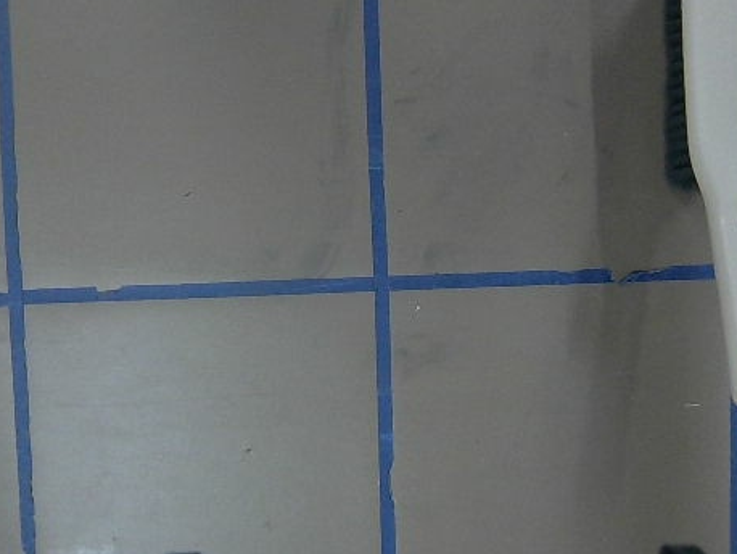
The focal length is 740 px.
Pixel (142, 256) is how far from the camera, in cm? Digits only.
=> 50
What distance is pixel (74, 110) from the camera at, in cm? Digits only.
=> 49
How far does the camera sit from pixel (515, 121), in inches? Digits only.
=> 19
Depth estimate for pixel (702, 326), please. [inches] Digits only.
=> 20
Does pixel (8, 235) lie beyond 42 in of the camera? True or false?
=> false
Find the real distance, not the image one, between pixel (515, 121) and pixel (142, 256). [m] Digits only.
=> 0.26
